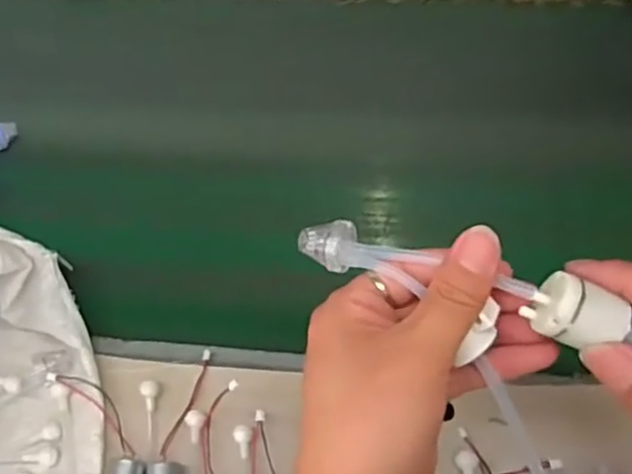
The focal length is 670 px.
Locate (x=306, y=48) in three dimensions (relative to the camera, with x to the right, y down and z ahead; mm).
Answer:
(-11, -196, 701)

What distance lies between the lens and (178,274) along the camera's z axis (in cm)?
64.2

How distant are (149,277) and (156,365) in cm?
18.2

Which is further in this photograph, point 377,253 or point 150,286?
point 150,286

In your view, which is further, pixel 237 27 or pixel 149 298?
pixel 237 27

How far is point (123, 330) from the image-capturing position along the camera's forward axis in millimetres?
597

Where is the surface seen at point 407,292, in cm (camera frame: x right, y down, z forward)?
(4.0, 2.5, 30.4)

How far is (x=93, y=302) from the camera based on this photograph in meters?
0.590

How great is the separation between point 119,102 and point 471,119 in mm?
346

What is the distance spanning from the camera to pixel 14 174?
58.3 cm

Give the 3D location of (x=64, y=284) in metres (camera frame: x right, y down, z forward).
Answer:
(-0.178, 0.034, 0.458)

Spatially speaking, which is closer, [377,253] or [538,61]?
[377,253]

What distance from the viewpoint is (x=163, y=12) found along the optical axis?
0.700m

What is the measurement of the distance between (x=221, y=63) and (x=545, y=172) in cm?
33.3

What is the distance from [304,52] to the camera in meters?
0.700

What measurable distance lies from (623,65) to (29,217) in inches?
22.18

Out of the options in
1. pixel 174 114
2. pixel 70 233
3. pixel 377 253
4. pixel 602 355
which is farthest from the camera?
pixel 174 114

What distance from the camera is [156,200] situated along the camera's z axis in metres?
0.649

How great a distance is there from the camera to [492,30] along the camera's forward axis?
69.4 cm

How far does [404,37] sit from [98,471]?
1.650 feet

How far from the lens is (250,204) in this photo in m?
0.677

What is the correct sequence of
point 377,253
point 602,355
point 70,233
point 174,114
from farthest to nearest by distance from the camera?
point 174,114 → point 70,233 → point 377,253 → point 602,355

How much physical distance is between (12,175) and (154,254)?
149 mm
